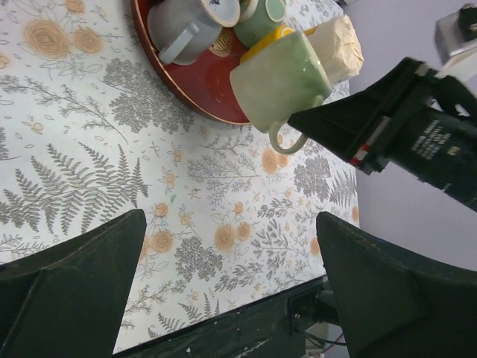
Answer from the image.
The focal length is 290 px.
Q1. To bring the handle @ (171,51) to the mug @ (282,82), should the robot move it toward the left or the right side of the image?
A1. right

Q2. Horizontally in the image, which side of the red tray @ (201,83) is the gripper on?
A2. right

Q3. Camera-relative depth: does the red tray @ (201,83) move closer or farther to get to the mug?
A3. closer

